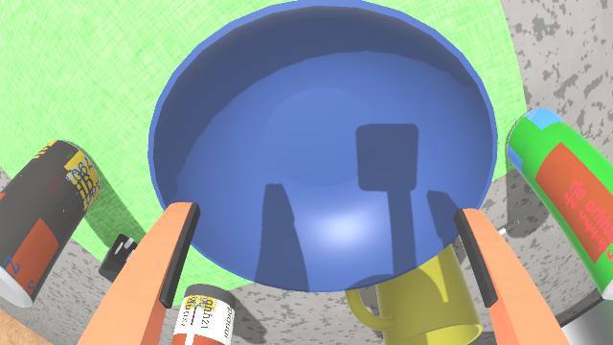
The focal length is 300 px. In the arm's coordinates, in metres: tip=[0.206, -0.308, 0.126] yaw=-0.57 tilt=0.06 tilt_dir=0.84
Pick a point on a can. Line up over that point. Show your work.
Can: pixel (569, 187)
Going straight down, the gripper lands at: (322, 111)
Error right in the picture ~ 0.139 m
Error up in the picture ~ -0.001 m
Picture right, in the arm's axes = (cos(yaw), sin(yaw)) = (cos(-0.57), sin(-0.57)) = (0.842, -0.540)
Picture up, in the arm's axes = (-sin(yaw), cos(yaw)) = (0.540, 0.842)
Move = error right * picture right + error up * picture up = 0.139 * (0.842, -0.540) + (-0.001) * (0.540, 0.842) = (0.116, -0.076) m
Target = tip + move = (0.206, -0.308) + (0.116, -0.076) = (0.322, -0.384) m
Distance to move = sqrt(0.116**2 + (-0.076)**2) = 0.139 m
Lined up already (within 0.02 m)? 0.139 >= 0.02, so no
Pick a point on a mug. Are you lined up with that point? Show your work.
Mug: pixel (423, 306)
Going straight down, the gripper lands at: (322, 111)
Error right in the picture ~ 0.075 m
Error up in the picture ~ -0.105 m
Picture right, in the arm's axes = (cos(yaw), sin(yaw)) = (cos(-0.57), sin(-0.57)) = (0.842, -0.540)
Picture up, in the arm's axes = (-sin(yaw), cos(yaw)) = (0.540, 0.842)
Move = error right * picture right + error up * picture up = 0.075 * (0.842, -0.540) + (-0.105) * (0.540, 0.842) = (0.006, -0.129) m
Target = tip + move = (0.206, -0.308) + (0.006, -0.129) = (0.212, -0.437) m
Distance to move = sqrt(0.006**2 + (-0.129)**2) = 0.129 m
Lined up (within 0.02 m)? 0.129 >= 0.02, so no
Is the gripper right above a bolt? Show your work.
Bolt: pixel (509, 226)
Going straight down, the gripper lands at: (322, 111)
Error right in the picture ~ 0.186 m
Error up in the picture ~ -0.103 m
Picture right, in the arm's axes = (cos(yaw), sin(yaw)) = (cos(-0.57), sin(-0.57)) = (0.842, -0.540)
Picture up, in the arm's axes = (-sin(yaw), cos(yaw)) = (0.540, 0.842)
Move = error right * picture right + error up * picture up = 0.186 * (0.842, -0.540) + (-0.103) * (0.540, 0.842) = (0.101, -0.187) m
Target = tip + move = (0.206, -0.308) + (0.101, -0.187) = (0.307, -0.495) m
Distance to move = sqrt(0.101**2 + (-0.187)**2) = 0.213 m
Lined up (within 0.02 m)? 0.213 >= 0.02, so no
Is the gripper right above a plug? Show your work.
Plug: pixel (117, 257)
Going straight down, the gripper lands at: (322, 111)
Error right in the picture ~ -0.180 m
Error up in the picture ~ -0.130 m
Picture right, in the arm's axes = (cos(yaw), sin(yaw)) = (cos(-0.57), sin(-0.57)) = (0.842, -0.540)
Picture up, in the arm's axes = (-sin(yaw), cos(yaw)) = (0.540, 0.842)
Move = error right * picture right + error up * picture up = -0.180 * (0.842, -0.540) + (-0.130) * (0.540, 0.842) = (-0.222, -0.012) m
Target = tip + move = (0.206, -0.308) + (-0.222, -0.012) = (-0.016, -0.320) m
Distance to move = sqrt((-0.222)**2 + (-0.012)**2) = 0.222 m
Lined up (within 0.02 m)? 0.222 >= 0.02, so no
